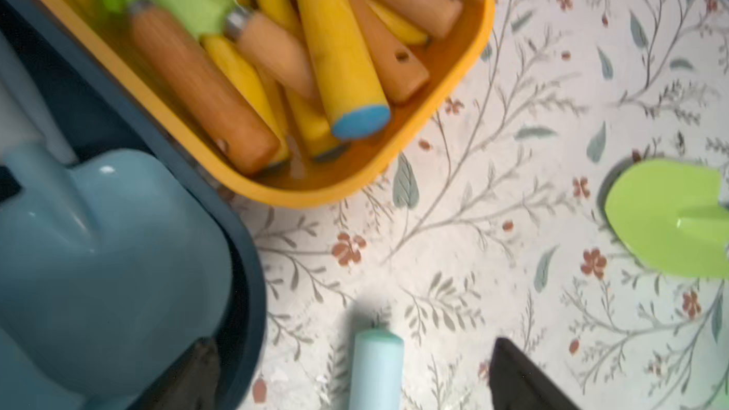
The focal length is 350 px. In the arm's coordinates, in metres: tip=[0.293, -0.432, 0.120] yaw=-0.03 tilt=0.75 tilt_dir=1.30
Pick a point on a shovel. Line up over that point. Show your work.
Shovel: at (668, 219)
Going straight down, the gripper lands at: (311, 304)
Gap right in the picture ≈ 0.243 m
Gap up in the picture ≈ 0.046 m
Picture right, in the arm's axes = (cos(yaw), sin(yaw)) = (cos(-0.03), sin(-0.03)) = (1.000, -0.030)
Picture up, in the arm's axes = (-sin(yaw), cos(yaw)) = (0.030, 1.000)
Move = gap right × picture right + gap up × picture up = 0.243 × (1.000, -0.030) + 0.046 × (0.030, 1.000) = (0.244, 0.039) m
Target = tip + move = (0.293, -0.432) + (0.244, 0.039) = (0.537, -0.393) m
Length of the move = √(0.244² + 0.039²) = 0.247 m
Lined up before the move (within 0.02 m)? 0.247 ≥ 0.02, so no
